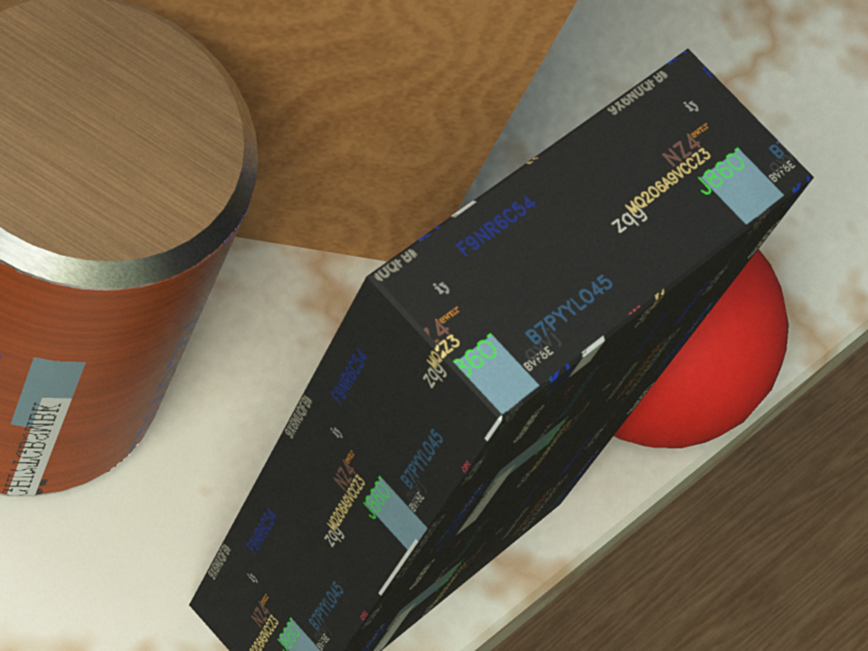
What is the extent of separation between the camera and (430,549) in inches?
22.35

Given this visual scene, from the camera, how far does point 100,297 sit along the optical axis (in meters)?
0.56

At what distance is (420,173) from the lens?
0.67 metres

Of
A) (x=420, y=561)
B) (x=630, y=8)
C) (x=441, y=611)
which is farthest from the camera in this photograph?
(x=630, y=8)

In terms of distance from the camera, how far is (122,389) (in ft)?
1.97

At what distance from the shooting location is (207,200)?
0.56 m

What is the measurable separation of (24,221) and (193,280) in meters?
0.04

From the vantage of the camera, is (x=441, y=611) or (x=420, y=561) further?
(x=441, y=611)

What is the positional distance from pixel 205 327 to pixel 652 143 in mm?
175

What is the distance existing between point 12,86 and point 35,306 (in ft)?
0.15

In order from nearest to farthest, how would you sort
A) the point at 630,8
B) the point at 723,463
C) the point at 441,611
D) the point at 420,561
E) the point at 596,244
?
the point at 596,244 < the point at 420,561 < the point at 441,611 < the point at 630,8 < the point at 723,463

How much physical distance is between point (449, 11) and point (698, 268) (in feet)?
0.36

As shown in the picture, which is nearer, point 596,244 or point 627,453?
point 596,244

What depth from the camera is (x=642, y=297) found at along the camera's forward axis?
52.1cm

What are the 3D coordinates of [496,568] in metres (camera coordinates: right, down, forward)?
(0.016, 0.061, 0.669)

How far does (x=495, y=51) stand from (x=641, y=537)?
1.10 meters

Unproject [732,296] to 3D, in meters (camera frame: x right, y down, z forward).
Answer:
(0.074, -0.007, 0.660)

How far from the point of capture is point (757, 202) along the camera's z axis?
540mm

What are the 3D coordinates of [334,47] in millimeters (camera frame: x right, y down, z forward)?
(-23, -64, 621)

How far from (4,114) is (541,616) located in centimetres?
112.7

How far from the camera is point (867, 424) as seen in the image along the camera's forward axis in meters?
1.79

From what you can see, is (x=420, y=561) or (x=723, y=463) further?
(x=723, y=463)

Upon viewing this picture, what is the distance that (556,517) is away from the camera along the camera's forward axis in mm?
681
